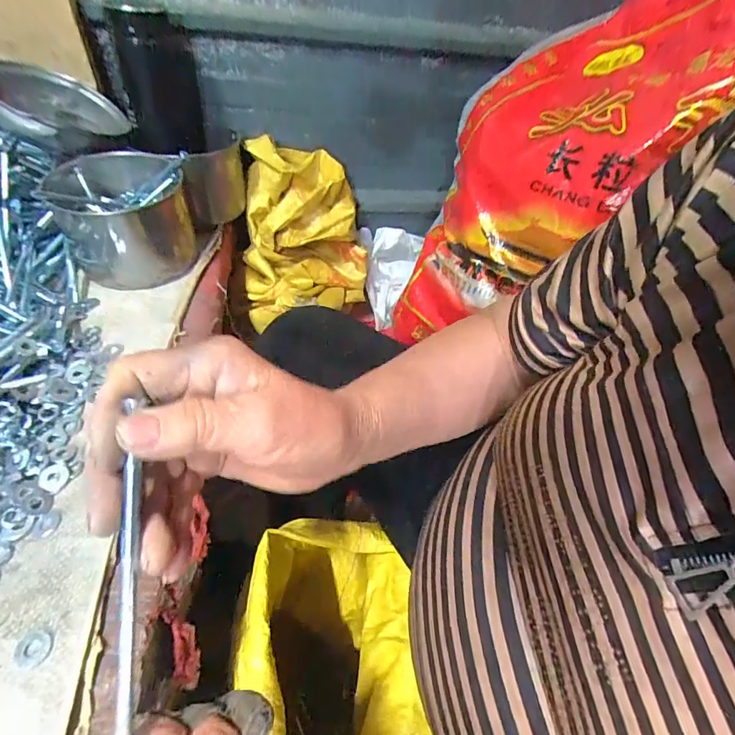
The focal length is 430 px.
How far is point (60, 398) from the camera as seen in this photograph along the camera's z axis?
1.186 feet

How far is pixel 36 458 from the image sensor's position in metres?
0.325

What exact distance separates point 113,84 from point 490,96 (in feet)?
1.462

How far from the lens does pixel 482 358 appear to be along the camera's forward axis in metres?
0.326

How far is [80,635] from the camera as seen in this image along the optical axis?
259 millimetres

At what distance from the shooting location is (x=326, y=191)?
594mm

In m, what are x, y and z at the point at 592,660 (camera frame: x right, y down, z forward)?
(0.092, 0.120, 0.178)

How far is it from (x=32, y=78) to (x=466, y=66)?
493mm

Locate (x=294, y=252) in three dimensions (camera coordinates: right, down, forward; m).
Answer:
(-0.107, -0.171, 0.643)

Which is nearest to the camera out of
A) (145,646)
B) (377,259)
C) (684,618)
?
(684,618)

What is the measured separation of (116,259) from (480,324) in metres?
0.382

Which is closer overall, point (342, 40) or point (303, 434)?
point (303, 434)

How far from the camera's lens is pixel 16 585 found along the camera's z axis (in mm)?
274

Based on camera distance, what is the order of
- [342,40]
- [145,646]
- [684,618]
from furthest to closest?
[342,40], [145,646], [684,618]

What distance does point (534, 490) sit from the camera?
0.759 ft

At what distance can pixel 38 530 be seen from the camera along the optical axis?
29.7 centimetres

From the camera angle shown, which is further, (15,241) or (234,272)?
(234,272)

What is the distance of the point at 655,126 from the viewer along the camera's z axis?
0.387 meters

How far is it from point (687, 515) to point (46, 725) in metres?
0.331

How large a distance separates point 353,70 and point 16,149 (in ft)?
1.293

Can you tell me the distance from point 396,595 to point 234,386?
1.051 feet

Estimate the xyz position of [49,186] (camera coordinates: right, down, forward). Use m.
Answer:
(-0.318, -0.181, 0.434)

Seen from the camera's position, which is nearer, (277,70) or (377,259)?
(277,70)
